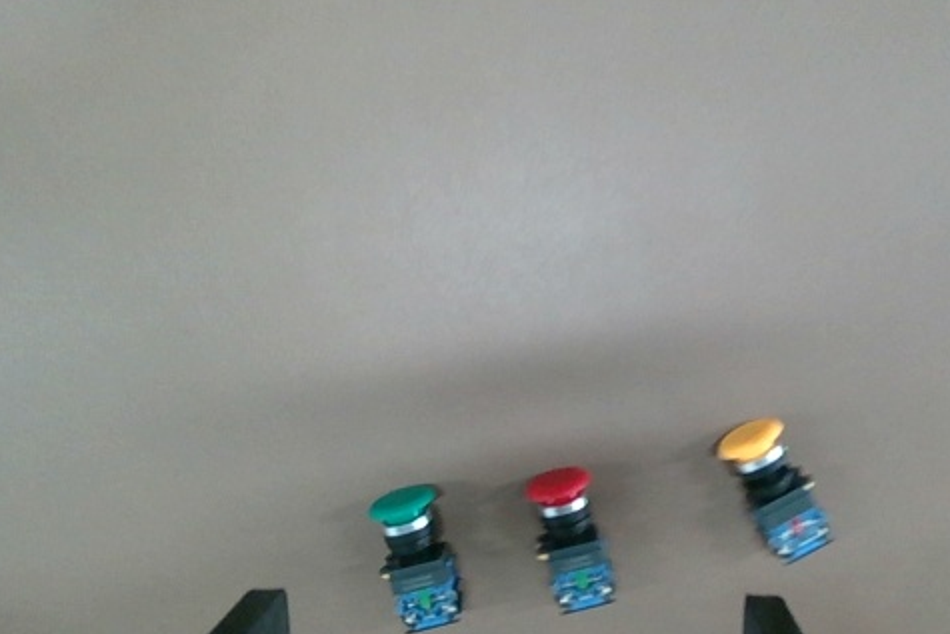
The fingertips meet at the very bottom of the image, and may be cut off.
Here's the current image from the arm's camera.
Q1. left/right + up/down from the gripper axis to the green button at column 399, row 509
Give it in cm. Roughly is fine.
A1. left: 9 cm; down: 7 cm

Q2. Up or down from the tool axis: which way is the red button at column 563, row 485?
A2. down

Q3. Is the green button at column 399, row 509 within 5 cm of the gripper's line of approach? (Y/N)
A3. N

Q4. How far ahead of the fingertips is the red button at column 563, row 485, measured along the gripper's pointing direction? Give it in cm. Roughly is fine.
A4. approx. 28 cm

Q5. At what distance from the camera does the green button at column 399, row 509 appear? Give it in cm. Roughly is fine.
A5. approx. 44 cm

